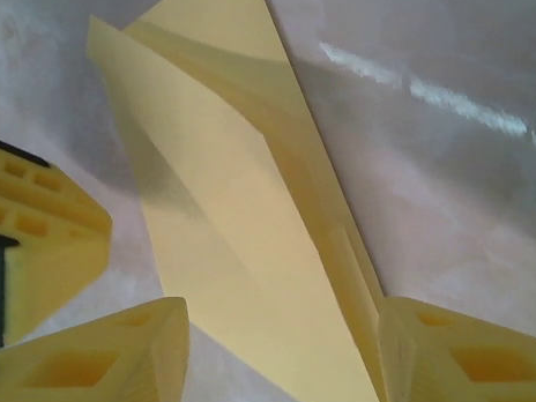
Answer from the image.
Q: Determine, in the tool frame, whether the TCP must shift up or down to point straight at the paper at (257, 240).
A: Move down.
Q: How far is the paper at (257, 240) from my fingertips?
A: Distance is 2.7 inches.
